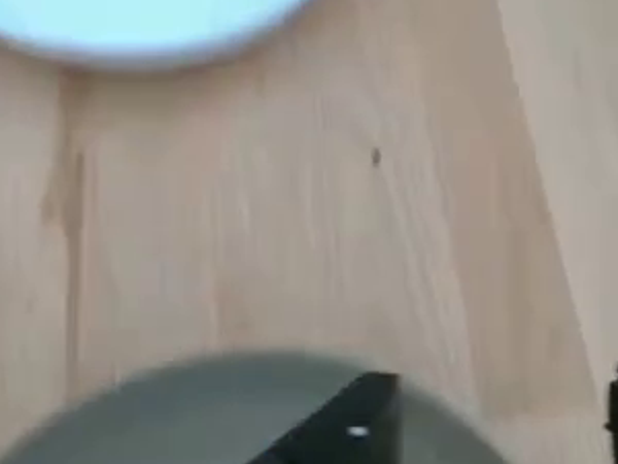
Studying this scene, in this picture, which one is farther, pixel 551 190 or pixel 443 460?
pixel 551 190

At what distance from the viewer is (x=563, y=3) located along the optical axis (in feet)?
1.092

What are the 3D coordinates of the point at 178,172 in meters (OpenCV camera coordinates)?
(-0.048, -0.022, 0.274)

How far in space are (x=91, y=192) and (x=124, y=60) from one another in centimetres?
5.3

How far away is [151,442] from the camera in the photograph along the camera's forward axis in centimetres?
21.7

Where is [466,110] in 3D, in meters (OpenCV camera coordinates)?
(0.071, -0.055, 0.297)

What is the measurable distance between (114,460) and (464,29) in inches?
9.34

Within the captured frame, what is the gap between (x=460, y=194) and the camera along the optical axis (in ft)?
0.908

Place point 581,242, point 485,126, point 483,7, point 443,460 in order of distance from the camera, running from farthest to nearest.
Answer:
1. point 483,7
2. point 485,126
3. point 581,242
4. point 443,460

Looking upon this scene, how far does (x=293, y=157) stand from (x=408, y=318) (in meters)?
0.081

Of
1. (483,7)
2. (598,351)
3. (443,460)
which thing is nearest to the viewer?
(443,460)

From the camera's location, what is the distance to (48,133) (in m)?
0.279

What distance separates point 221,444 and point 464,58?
20.1cm

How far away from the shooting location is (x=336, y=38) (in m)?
0.310

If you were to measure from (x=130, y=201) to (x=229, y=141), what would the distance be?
45 millimetres

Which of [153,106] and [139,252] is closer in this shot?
[139,252]

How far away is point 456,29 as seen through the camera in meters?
0.318

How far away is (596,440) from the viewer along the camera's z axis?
233 mm

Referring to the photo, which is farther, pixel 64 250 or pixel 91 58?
pixel 91 58

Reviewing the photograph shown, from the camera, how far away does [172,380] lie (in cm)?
22.3

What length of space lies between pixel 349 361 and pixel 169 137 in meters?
0.115

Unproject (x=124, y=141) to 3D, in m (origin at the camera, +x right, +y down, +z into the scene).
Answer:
(-0.068, -0.034, 0.279)

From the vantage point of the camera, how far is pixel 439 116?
0.294m
